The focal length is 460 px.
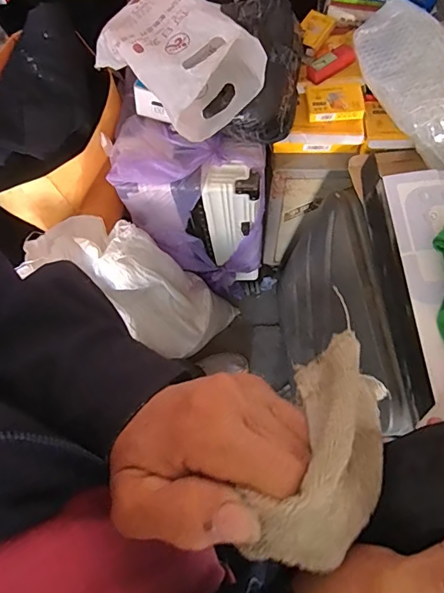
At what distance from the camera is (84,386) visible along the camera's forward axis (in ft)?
0.897

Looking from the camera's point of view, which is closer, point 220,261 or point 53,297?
point 53,297

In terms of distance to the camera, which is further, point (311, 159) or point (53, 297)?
point (311, 159)

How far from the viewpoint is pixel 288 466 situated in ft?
0.679

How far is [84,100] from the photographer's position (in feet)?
2.290

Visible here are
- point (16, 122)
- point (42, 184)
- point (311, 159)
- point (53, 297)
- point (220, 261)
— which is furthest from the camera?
point (220, 261)

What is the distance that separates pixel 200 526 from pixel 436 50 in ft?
2.273

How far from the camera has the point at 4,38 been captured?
73.8cm

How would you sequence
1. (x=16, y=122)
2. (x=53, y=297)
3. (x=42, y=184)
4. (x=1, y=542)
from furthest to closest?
(x=42, y=184)
(x=16, y=122)
(x=53, y=297)
(x=1, y=542)

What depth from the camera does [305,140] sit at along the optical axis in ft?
2.441

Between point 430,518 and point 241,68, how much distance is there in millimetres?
594

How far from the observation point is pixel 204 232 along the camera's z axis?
930mm

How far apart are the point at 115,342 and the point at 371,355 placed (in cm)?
51.6

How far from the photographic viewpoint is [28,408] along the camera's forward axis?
0.265 metres

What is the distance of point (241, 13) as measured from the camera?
673mm

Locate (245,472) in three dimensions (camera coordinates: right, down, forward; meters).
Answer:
(0.010, 0.073, 0.208)

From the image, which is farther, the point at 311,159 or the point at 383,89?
the point at 311,159

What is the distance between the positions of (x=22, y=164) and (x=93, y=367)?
0.542 meters

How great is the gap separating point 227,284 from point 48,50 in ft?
2.379

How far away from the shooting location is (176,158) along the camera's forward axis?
2.475 feet

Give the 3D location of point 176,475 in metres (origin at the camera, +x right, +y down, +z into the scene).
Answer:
(-0.020, 0.078, 0.220)

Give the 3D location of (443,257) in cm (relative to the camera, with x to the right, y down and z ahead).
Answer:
(29.4, -5.4, 59.8)

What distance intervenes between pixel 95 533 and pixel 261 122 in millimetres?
578
